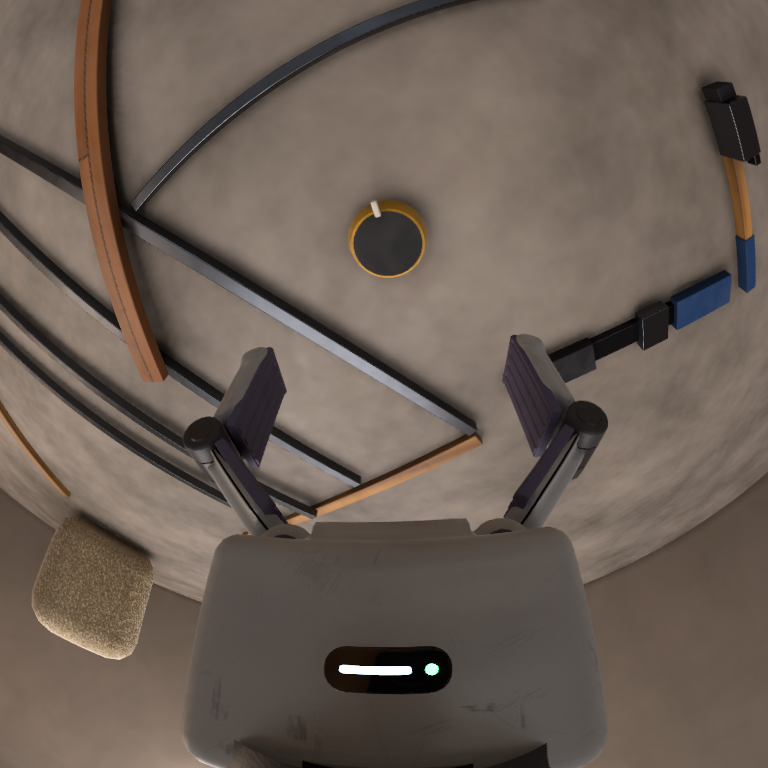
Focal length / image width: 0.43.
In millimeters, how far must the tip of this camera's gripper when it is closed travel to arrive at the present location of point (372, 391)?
312

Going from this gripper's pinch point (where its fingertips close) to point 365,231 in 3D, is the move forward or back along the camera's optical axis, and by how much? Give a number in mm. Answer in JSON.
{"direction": "forward", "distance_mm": 148}

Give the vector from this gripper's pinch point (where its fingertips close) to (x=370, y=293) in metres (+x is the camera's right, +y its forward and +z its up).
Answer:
(-0.018, 0.218, 0.091)

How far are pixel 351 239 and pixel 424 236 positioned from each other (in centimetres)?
6.9

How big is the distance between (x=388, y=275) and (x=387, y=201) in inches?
2.92

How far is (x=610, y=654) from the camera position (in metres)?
1.000

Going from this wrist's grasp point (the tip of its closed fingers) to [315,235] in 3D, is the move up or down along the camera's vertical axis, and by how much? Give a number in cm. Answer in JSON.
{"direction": "up", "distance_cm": 14.3}

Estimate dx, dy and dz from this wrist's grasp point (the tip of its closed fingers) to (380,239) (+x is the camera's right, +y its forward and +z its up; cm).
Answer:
(-0.7, 15.3, 12.6)

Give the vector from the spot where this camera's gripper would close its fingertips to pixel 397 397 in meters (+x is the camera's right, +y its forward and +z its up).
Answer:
(0.015, 0.318, -0.028)

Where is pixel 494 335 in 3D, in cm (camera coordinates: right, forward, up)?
(13.5, 38.6, 5.9)

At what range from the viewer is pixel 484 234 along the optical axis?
12.03 inches

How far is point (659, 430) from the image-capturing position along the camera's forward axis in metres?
0.512

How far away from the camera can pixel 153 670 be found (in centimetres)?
128.0

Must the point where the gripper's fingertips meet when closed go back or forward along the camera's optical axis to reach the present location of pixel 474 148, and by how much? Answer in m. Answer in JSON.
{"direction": "forward", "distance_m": 0.112}

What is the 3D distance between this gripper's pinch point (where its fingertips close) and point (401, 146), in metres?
0.240

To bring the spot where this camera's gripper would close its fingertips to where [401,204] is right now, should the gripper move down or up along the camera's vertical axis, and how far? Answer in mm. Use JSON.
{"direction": "up", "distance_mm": 162}

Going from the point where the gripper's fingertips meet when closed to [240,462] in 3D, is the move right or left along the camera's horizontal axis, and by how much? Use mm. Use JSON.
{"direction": "left", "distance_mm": 44}

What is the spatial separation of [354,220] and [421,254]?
0.240 feet

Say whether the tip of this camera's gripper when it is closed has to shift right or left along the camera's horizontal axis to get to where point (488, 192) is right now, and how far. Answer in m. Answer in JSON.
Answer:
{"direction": "right", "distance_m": 0.100}

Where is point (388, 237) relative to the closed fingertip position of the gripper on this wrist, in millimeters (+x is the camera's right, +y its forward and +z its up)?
(1, 152, 128)
